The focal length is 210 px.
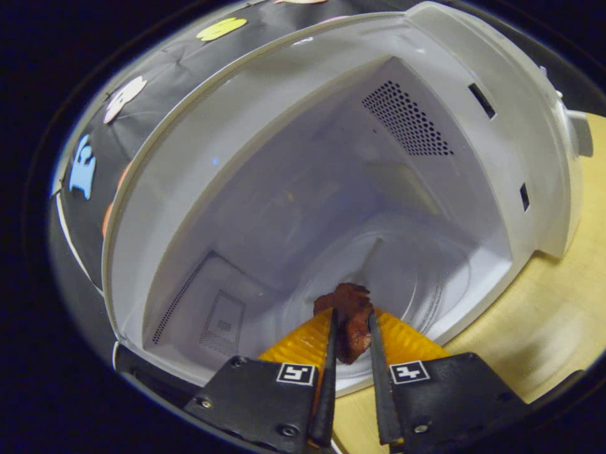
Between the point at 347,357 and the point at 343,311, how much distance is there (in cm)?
3.8

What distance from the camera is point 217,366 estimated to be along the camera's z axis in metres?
0.131

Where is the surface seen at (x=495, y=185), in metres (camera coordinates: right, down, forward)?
(0.111, -0.031, 0.075)

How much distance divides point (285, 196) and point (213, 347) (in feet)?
0.819

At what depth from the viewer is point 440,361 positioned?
4.8 cm

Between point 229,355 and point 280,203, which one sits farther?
point 280,203

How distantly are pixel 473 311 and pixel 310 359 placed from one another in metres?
0.136

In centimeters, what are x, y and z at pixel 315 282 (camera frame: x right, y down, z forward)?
(1.7, 9.4, 28.8)

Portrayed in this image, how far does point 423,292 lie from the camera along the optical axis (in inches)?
5.84

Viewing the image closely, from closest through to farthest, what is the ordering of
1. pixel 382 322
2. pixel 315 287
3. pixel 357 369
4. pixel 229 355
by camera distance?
pixel 382 322, pixel 357 369, pixel 229 355, pixel 315 287

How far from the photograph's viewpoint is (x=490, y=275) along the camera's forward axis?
0.104 metres

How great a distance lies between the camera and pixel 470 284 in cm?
11.5

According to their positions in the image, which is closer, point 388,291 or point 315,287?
point 388,291

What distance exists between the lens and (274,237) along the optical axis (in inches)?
13.37

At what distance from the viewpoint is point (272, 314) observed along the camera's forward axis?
0.887ft

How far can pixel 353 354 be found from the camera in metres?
0.097

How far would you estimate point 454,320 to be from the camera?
0.106 meters

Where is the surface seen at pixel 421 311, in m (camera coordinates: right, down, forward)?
(0.098, 0.083, 0.136)

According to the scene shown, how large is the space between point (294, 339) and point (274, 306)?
8.33 inches

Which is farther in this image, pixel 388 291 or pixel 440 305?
pixel 388 291

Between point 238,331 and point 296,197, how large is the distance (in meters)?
0.229

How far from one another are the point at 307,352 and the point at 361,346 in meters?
0.036

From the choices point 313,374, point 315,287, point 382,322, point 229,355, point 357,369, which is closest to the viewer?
point 313,374
